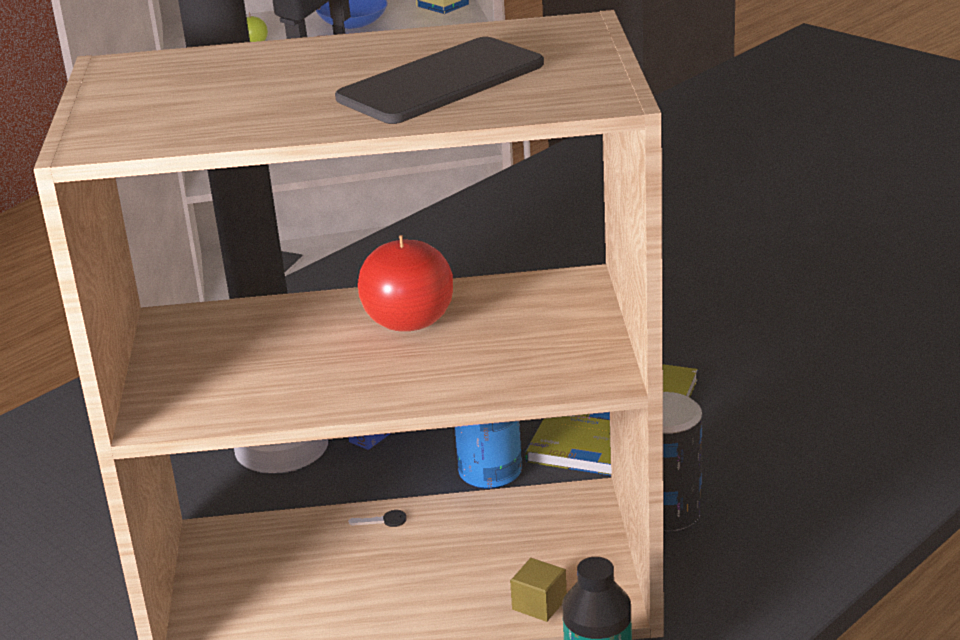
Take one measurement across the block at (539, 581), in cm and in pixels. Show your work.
Actual span ≈ 4.7 cm
Edge pixels: (528, 614), (546, 563)
Span in the image = √((546 − 528)² + (614 − 563)²) = 54 px
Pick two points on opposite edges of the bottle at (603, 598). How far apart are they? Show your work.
Actual span ≈ 5.3 cm
Edge pixels: (564, 598), (629, 598)
Span in the image = 629 − 564 = 65 px
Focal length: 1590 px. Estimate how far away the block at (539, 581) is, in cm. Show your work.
Distance from the camera = focal length × actual span / span in the image = 1590 × 4.7 / 54 = 138.4 cm
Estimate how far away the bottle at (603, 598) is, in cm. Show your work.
Distance from the camera = focal length × actual span / span in the image = 1590 × 5.3 / 65 = 129.6 cm
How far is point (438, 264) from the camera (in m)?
1.350
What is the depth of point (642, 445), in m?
1.330
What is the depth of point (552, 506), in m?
1.550
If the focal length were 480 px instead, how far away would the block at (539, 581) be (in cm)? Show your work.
Distance from the camera = focal length × actual span / span in the image = 480 × 4.7 / 54 = 41.8 cm
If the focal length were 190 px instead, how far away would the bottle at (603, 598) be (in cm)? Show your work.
Distance from the camera = focal length × actual span / span in the image = 190 × 5.3 / 65 = 15.5 cm
